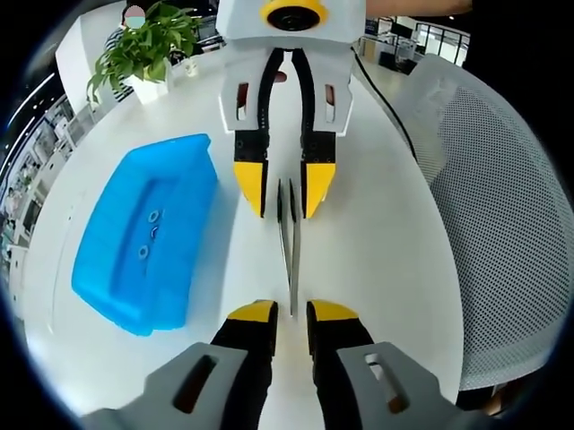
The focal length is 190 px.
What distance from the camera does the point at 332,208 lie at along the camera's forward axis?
0.538ft

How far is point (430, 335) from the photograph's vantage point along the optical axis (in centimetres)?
9.7

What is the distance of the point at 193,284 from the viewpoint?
130mm

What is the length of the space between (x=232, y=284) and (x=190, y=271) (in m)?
0.04

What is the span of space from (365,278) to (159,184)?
0.24 m

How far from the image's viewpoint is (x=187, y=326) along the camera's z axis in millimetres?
111

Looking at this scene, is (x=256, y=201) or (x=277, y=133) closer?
(x=256, y=201)

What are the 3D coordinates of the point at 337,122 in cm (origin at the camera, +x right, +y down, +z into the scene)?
(3.1, -6.1, 11.0)

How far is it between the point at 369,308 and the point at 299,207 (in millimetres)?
102

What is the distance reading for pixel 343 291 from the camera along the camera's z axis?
4.95 inches

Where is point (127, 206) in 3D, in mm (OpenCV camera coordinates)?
(-183, -10, 155)

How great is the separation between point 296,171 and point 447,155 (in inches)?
8.06

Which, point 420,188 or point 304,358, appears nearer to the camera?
point 304,358

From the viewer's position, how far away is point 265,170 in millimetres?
129

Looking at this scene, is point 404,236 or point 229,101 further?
point 404,236

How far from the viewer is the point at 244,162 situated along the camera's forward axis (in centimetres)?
12.2

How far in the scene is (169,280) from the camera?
10.1 cm
